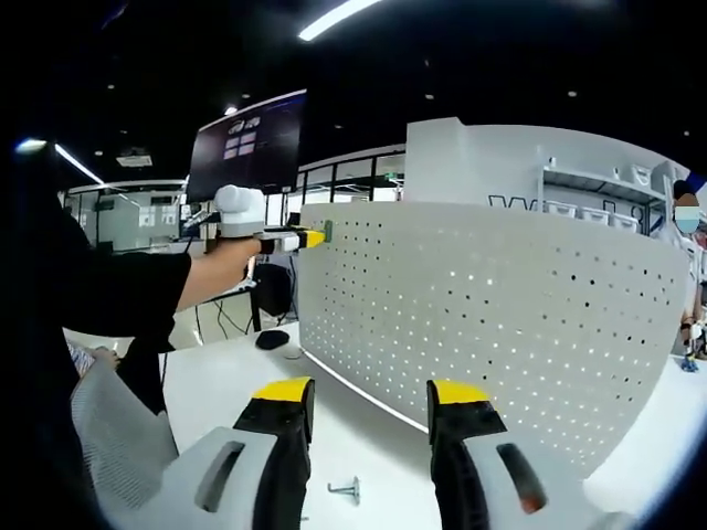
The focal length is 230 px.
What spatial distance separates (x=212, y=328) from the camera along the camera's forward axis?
6.825 feet

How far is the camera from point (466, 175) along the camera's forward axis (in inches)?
98.29

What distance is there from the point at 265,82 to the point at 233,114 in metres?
1.87

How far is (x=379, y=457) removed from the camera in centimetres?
27.5

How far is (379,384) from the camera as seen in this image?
397 mm

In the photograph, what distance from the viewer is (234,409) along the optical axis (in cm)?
32.7

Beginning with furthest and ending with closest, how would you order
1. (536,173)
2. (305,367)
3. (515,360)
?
1. (536,173)
2. (305,367)
3. (515,360)

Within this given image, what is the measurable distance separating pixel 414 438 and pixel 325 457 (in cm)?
15.3

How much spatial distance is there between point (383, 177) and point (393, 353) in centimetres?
410.1

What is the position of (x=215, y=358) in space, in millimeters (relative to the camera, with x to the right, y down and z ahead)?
(-380, 221, 469)

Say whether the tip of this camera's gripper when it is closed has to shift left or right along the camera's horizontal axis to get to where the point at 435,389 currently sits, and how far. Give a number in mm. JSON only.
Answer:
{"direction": "right", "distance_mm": 20}

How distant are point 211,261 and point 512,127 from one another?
10.437ft

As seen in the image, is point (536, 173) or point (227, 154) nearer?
point (227, 154)

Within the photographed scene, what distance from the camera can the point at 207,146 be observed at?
2.291 ft

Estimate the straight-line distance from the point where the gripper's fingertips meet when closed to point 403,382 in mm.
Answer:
271

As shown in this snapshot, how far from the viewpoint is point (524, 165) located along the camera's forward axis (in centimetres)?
205.2

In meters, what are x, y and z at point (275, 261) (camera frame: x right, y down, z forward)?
(-1.155, -0.123, 2.803)

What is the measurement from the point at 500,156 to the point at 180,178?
20.813 feet

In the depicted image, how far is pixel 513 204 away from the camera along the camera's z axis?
2.23 m

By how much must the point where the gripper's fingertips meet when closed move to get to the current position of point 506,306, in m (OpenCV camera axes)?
(0.155, -0.013, 0.113)

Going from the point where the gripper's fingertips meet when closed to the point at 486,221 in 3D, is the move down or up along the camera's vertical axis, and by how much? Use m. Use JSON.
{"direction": "up", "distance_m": 0.115}

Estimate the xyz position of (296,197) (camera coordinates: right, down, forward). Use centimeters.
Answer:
(-158.0, -166.2, 491.1)

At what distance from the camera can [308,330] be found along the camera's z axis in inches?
21.34

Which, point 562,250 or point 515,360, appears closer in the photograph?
point 562,250

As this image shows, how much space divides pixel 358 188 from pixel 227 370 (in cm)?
435.3

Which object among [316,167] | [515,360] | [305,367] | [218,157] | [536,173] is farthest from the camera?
[316,167]

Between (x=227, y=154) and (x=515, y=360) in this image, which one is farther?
(x=227, y=154)
